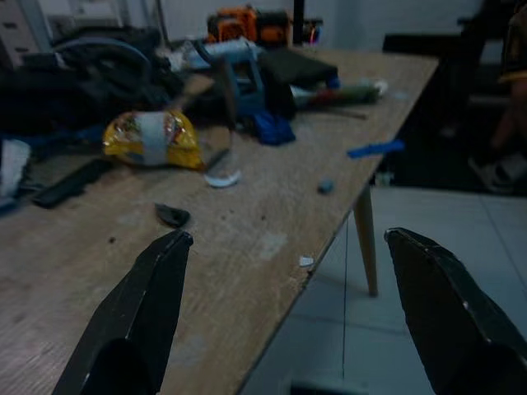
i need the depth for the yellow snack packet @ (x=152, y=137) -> 36.3 centimetres
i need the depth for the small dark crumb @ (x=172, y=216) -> 31.3 centimetres
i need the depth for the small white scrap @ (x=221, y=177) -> 37.6 centimetres
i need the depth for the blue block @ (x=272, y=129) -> 42.6 centimetres
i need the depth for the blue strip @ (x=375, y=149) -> 40.0 centimetres
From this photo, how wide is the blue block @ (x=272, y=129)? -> 4.8 centimetres
